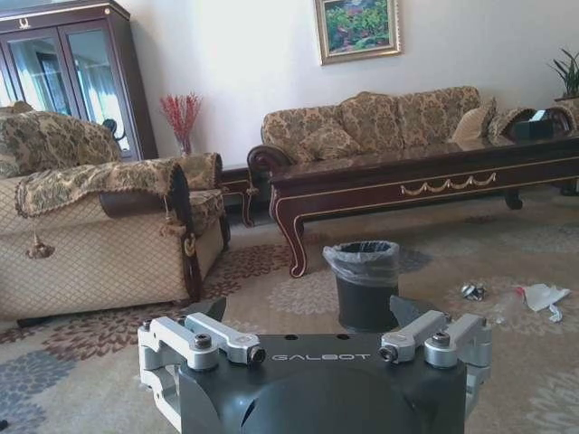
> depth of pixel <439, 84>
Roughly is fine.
Estimated at 355 cm.
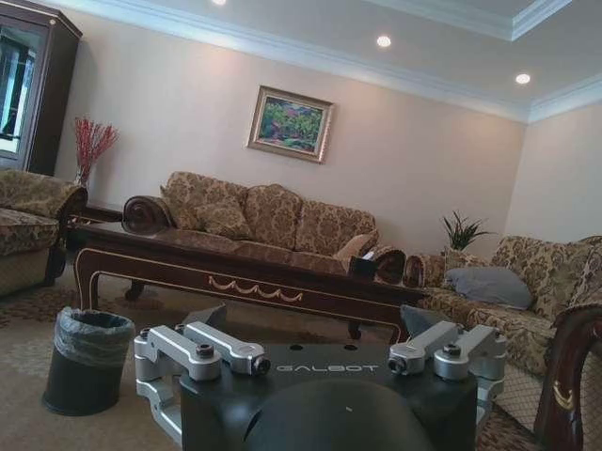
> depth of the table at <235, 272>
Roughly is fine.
Estimated at 175 cm.
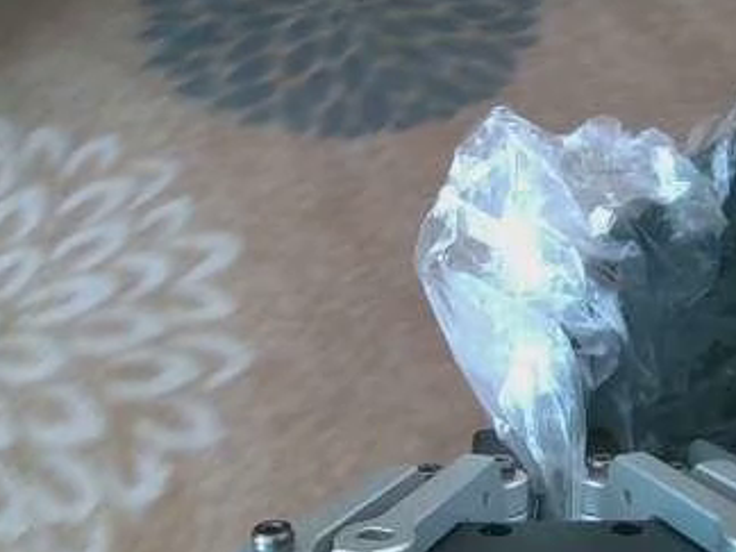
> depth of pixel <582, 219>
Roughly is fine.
Estimated at 18 cm.
